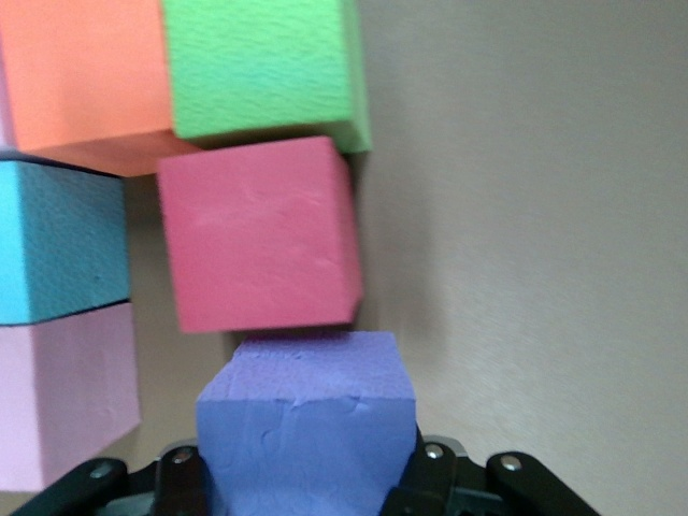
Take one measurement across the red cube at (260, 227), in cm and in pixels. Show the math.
Real size ≈ 5.9 cm
Edge pixels: (249, 144), (274, 328)
Size in the image = √((274 - 249)² + (328 - 144)²) = 186 px
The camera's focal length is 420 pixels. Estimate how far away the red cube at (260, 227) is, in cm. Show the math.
Distance from the camera = focal length · real size / size in the image = 420 · 5.9 / 186 = 13.3 cm
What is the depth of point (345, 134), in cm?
14.7
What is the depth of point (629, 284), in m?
0.179
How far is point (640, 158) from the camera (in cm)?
17.5
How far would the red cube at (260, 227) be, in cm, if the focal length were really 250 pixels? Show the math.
Distance from the camera = focal length · real size / size in the image = 250 · 5.9 / 186 = 7.9 cm
